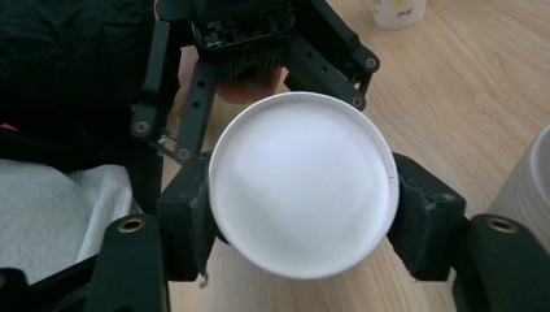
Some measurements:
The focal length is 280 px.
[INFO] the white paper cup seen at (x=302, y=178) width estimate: 54 mm
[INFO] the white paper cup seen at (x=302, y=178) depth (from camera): 81 mm
